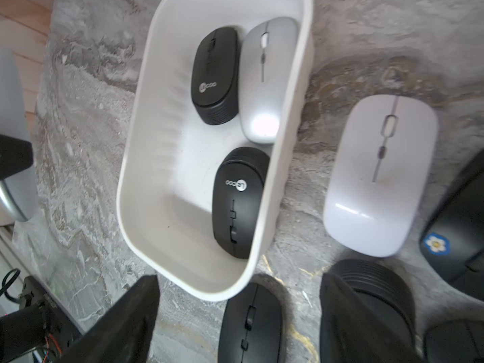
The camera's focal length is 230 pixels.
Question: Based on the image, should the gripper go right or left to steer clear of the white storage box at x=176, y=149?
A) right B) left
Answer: A

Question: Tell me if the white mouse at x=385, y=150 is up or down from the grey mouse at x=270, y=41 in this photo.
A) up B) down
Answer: B

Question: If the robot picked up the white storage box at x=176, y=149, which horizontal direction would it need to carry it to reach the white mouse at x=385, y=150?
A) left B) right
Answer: B

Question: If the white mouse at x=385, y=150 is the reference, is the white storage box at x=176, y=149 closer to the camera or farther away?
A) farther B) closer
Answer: A

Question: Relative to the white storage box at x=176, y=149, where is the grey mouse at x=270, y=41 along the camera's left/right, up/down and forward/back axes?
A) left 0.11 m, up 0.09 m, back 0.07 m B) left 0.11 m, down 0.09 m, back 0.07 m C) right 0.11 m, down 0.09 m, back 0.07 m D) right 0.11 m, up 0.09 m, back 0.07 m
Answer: D

